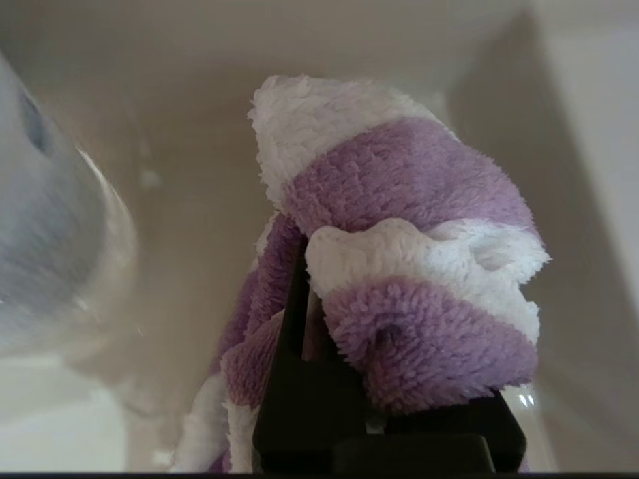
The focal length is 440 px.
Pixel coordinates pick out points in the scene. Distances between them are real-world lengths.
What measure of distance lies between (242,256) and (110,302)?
0.182 feet

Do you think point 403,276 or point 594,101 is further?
point 594,101

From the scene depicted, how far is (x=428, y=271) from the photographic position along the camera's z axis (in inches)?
3.27

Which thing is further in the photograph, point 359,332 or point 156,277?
point 156,277

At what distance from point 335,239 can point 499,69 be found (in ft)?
0.405

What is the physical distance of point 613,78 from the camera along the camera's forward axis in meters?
0.178

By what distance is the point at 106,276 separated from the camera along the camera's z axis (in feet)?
0.546

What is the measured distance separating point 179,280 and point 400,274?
0.125 metres

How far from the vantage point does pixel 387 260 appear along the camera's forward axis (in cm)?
8.4

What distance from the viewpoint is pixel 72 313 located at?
0.161 m

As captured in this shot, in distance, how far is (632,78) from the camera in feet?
0.589

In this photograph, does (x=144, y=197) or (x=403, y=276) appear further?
(x=144, y=197)

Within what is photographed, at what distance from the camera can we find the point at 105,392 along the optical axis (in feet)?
0.552

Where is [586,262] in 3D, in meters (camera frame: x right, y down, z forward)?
(0.095, 0.008, 0.158)

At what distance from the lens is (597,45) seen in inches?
7.11

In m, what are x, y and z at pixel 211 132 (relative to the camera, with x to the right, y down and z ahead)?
(-0.046, -0.046, 0.191)

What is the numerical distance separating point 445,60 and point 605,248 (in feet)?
0.308

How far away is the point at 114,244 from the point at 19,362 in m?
0.057

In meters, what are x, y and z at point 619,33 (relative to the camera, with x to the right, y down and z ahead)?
(0.123, -0.085, 0.184)

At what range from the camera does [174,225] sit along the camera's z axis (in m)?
0.188
